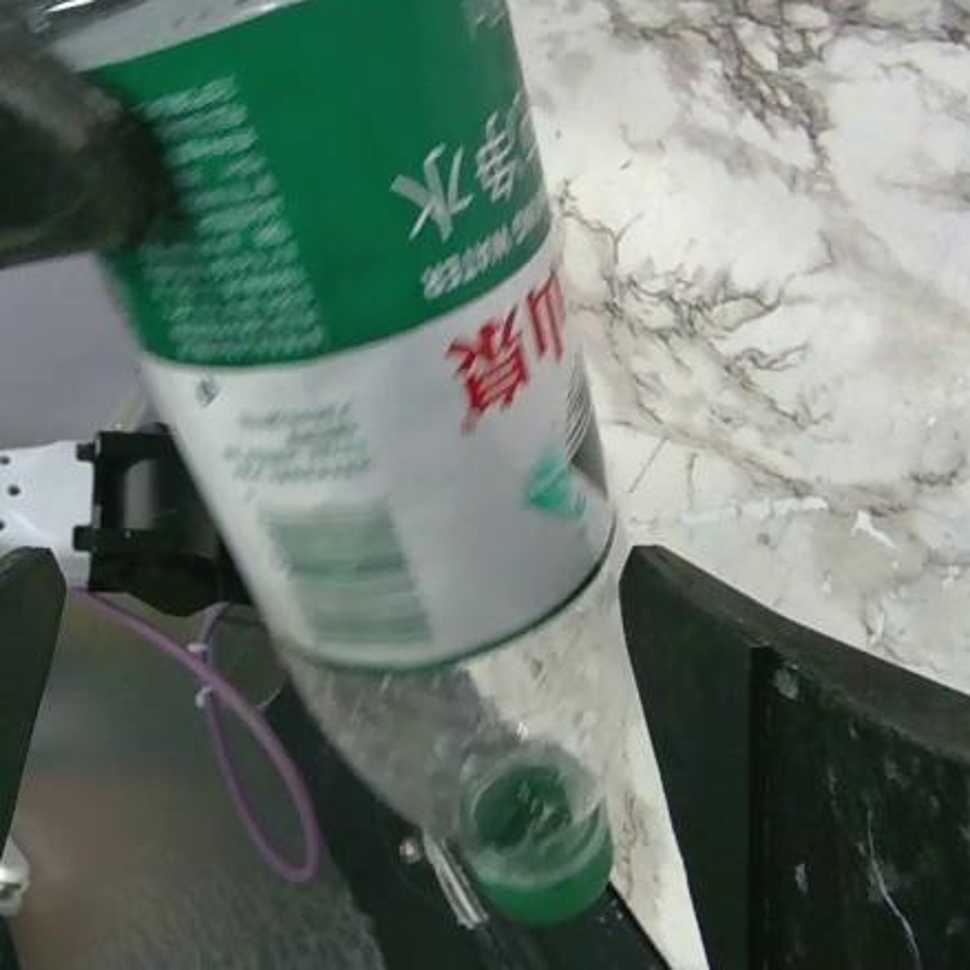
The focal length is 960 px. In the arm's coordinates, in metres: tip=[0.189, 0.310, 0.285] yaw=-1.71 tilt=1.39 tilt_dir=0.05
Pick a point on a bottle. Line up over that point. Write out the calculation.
Bottle: at (341, 297)
Spot straight below the gripper: (334, 564)
Error right in the image ≈ 0.039 m
Error up in the image ≈ 0.014 m
Image right, in the arm's axes = (cos(yaw), sin(yaw)) = (cos(-1.71), sin(-1.71)) = (-0.139, -0.990)
Image up, in the arm's axes = (-sin(yaw), cos(yaw)) = (0.990, -0.139)
Move = error right · image right + error up · image up = 0.039 · (-0.139, -0.990) + 0.014 · (0.990, -0.139) = (0.008, -0.041) m
New position = tip + move = (0.189, 0.310) + (0.008, -0.041) = (0.197, 0.269) m
Distance to move = √(0.008² + (-0.041)²) = 0.042 m
Lined up before moving (within 0.02 m)? 0.042 ≥ 0.02, so no
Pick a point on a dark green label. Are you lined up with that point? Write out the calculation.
Dark green label: at (334, 113)
Spot straight below the gripper: (334, 564)
Error right in the image ≈ 0.051 m
Error up in the image ≈ 0.025 m
Image right, in the arm's axes = (cos(yaw), sin(yaw)) = (cos(-1.71), sin(-1.71)) = (-0.139, -0.990)
Image up, in the arm's axes = (-sin(yaw), cos(yaw)) = (0.990, -0.139)
Move = error right · image right + error up · image up = 0.051 · (-0.139, -0.990) + 0.025 · (0.990, -0.139) = (0.018, -0.054) m
New position = tip + move = (0.189, 0.310) + (0.018, -0.054) = (0.207, 0.256) m
Distance to move = √(0.018² + (-0.054)²) = 0.057 m
Lined up (within 0.02 m)? 0.057 ≥ 0.02, so no
